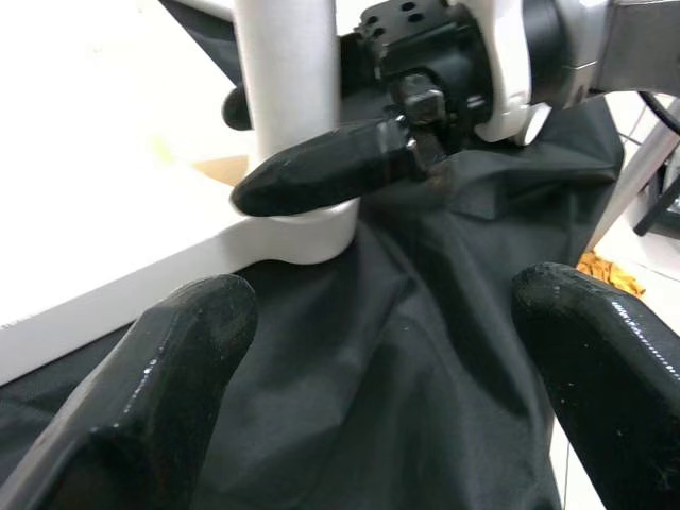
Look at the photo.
depth of the surface at <285, 236>:
198 mm
the surface at <472, 244> z distance from camera:
220 mm
the surface at <472, 244> to the surface at <577, 334> dist:
147 mm
line length the surface at <318, 39> to the surface at <284, 114>:
28 mm
the surface at <545, 455> distance to camera:
167 mm
range to the surface at <318, 39>:
145 mm
the surface at <284, 114> vs the surface at <577, 334> nearer:
the surface at <577, 334>
